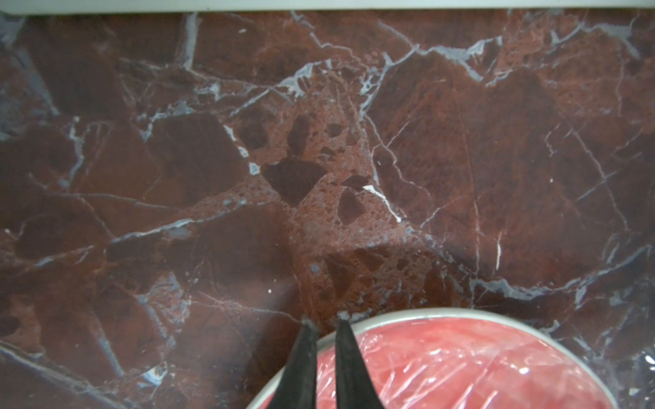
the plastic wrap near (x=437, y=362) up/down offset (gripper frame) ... 0.04 m down
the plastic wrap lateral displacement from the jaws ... 0.06 m right
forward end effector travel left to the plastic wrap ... 0.01 m
